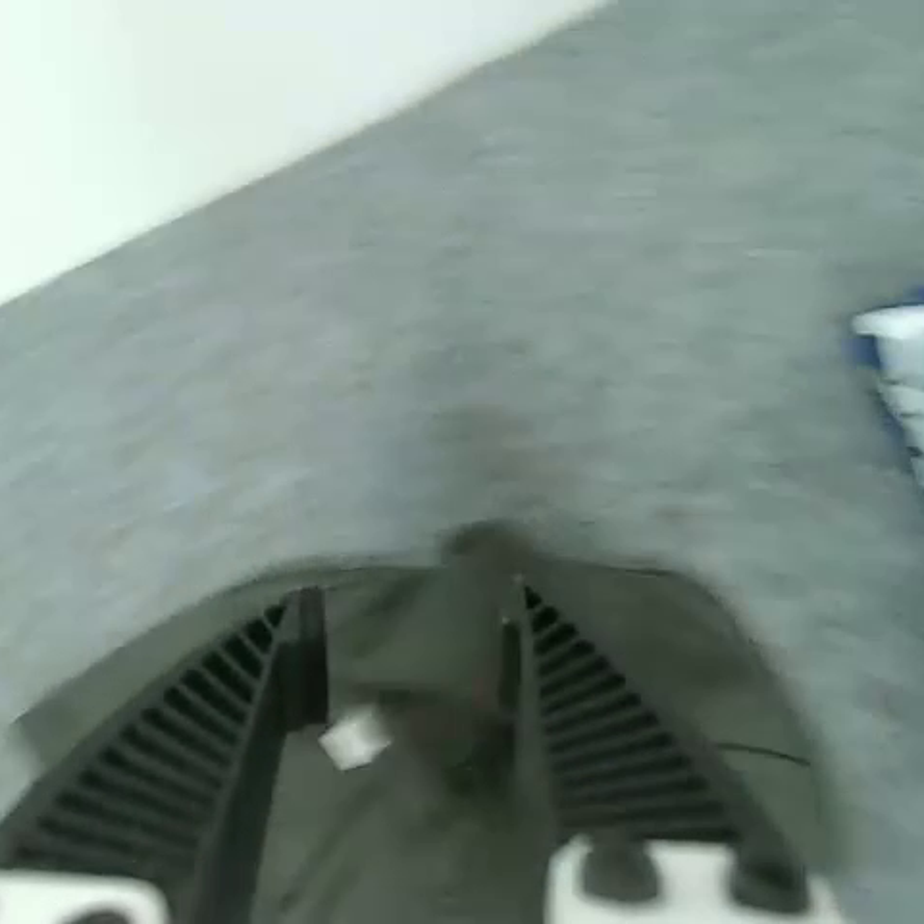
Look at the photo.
1. How wide is the white tag from the gripper's point of view?
24 mm
2. depth from camera for the white tag
336 mm
